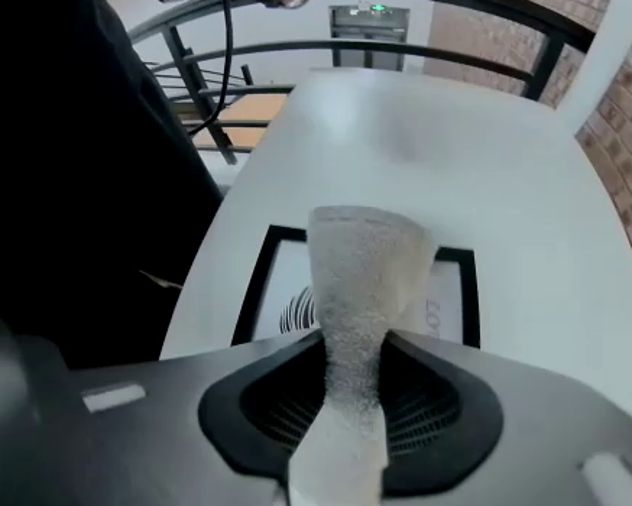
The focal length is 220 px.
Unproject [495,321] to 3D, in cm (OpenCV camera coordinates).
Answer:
(15.2, 6.6, 14.9)

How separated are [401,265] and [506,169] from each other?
25.6 cm

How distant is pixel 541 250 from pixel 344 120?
31.0 cm

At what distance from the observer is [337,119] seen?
286 mm

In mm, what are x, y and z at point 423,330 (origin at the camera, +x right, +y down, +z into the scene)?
(88, 68, 167)

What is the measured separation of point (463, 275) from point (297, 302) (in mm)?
153

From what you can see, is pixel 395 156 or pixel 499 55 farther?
pixel 499 55

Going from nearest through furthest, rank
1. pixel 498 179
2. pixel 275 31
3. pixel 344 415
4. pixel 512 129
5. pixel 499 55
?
pixel 344 415 < pixel 498 179 < pixel 512 129 < pixel 499 55 < pixel 275 31

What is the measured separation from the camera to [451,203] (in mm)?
201

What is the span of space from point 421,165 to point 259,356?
0.253 metres

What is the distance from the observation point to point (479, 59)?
389mm

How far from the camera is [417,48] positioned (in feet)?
1.479

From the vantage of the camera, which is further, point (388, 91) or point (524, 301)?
point (388, 91)

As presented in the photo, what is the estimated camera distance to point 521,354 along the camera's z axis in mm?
132

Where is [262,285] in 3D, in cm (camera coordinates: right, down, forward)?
(-4.8, 2.9, 19.8)

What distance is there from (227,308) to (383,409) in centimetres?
15.2

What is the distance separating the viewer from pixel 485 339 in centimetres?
14.6

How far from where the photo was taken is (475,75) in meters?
1.040

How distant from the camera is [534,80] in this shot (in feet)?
1.097

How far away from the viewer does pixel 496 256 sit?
0.170m

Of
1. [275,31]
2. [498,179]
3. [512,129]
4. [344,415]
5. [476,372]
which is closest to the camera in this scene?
[476,372]

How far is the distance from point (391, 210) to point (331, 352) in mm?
155
